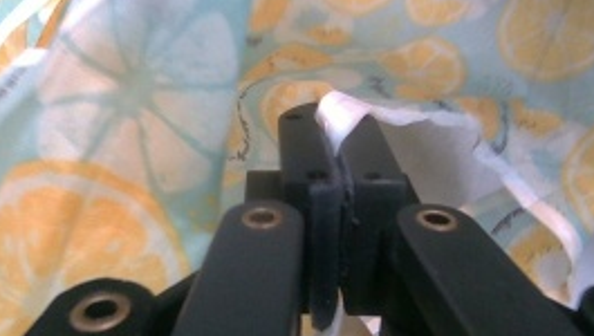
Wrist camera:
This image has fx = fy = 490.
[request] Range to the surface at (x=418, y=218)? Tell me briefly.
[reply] 7.8 centimetres, roughly.
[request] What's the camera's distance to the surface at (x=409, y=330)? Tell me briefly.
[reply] Roughly 7.9 centimetres from the viewpoint.
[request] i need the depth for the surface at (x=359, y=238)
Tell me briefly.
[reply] Around 8.5 centimetres.
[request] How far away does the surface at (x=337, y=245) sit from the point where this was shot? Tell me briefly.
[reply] Somewhere near 8.4 centimetres.
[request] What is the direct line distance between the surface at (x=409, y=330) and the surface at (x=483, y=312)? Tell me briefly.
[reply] Close to 2.4 centimetres.
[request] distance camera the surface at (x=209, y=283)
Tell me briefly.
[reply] 6.2 centimetres, roughly.
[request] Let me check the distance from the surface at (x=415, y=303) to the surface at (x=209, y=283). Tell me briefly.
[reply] Approximately 3.0 centimetres.
